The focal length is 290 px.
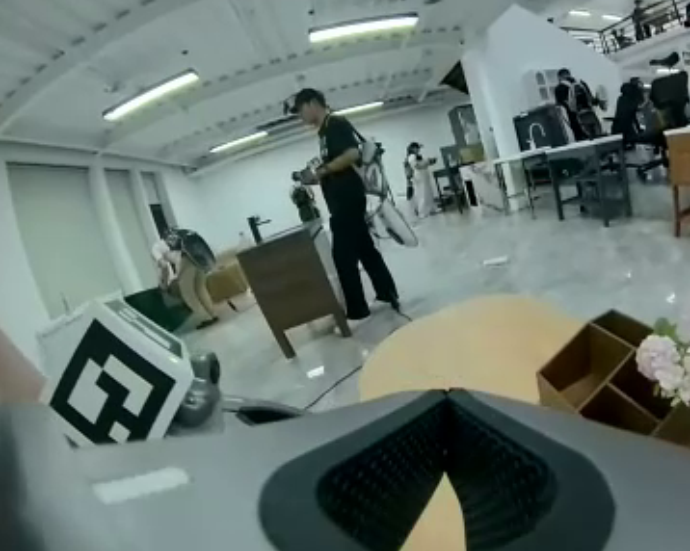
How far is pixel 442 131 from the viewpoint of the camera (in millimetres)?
4547

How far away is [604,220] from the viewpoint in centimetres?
174.2

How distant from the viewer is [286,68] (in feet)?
11.089

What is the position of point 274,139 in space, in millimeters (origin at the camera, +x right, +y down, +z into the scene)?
(-1359, -2374, 5108)

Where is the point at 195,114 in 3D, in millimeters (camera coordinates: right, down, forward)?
(-2381, -2295, 4099)

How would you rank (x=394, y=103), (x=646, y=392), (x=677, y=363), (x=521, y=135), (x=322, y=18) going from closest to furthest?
(x=677, y=363)
(x=646, y=392)
(x=322, y=18)
(x=521, y=135)
(x=394, y=103)

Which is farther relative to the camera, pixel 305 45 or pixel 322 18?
pixel 305 45

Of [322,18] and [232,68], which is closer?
[322,18]

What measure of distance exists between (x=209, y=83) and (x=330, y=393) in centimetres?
399.6

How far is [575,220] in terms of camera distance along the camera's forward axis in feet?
7.041

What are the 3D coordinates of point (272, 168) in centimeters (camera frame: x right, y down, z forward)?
(-135.5, -186.6, 521.5)

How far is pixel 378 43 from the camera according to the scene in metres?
3.210

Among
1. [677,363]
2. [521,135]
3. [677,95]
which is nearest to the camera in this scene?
[677,363]

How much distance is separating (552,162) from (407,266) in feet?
6.044

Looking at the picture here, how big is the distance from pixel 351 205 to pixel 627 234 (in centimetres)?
206.7

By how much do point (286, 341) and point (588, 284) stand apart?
1866 mm

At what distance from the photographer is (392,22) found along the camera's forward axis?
2.350 meters

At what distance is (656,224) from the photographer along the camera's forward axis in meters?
1.362

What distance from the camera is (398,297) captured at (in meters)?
2.114

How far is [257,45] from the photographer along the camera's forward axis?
2847 millimetres

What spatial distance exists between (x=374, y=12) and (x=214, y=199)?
413.0cm

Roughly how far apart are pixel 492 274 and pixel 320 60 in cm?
344.2

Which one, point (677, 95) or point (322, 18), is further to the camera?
point (322, 18)
